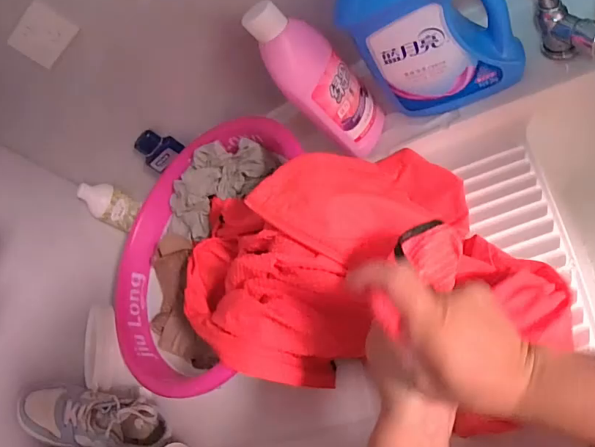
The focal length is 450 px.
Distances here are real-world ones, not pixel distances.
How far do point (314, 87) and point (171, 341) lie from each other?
0.375 m

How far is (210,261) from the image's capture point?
0.564 m

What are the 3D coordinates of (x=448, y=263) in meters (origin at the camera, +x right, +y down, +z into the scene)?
(0.117, 0.031, 0.337)

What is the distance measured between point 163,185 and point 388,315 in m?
0.499

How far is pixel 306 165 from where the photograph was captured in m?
0.466

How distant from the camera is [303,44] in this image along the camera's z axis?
0.466 meters

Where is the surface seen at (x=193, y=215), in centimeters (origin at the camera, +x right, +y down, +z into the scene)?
(-15.2, -1.5, 64.4)

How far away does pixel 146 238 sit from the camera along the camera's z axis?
0.661 m

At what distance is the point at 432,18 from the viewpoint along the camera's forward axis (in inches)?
16.52

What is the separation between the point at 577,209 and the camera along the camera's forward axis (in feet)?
1.704

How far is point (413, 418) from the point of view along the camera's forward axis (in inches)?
10.87

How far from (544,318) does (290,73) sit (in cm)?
35.0

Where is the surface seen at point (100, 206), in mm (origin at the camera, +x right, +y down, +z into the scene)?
(-354, -39, 748)

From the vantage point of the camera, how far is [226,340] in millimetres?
426

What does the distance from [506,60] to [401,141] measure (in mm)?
170

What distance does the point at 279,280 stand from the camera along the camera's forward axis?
16.20 inches
